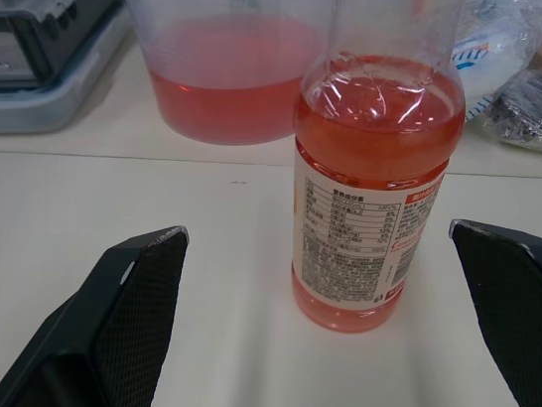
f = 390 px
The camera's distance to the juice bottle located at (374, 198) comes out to 143 mm.
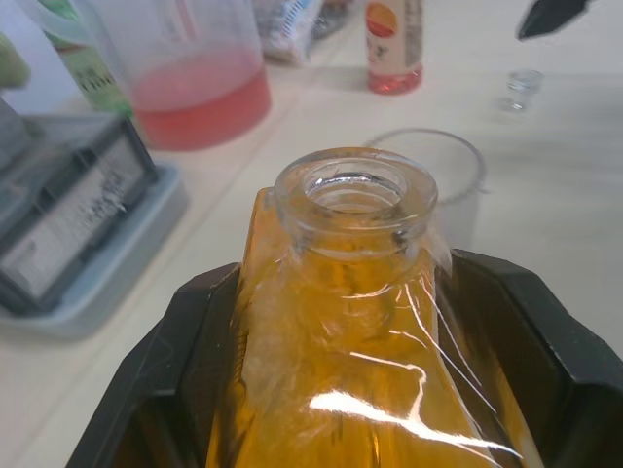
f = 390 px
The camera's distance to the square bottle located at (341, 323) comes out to 77 mm.
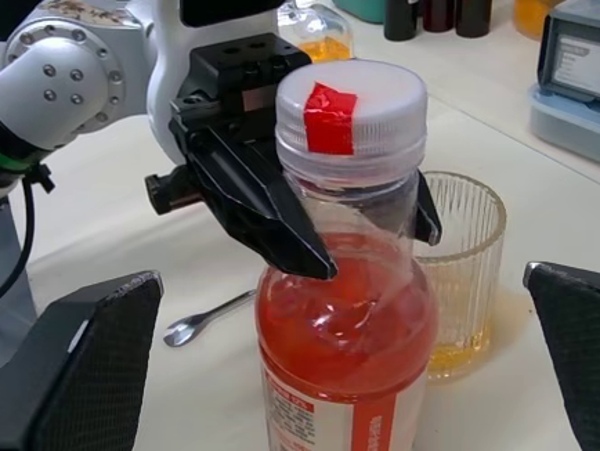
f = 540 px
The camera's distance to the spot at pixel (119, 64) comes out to 267 mm.
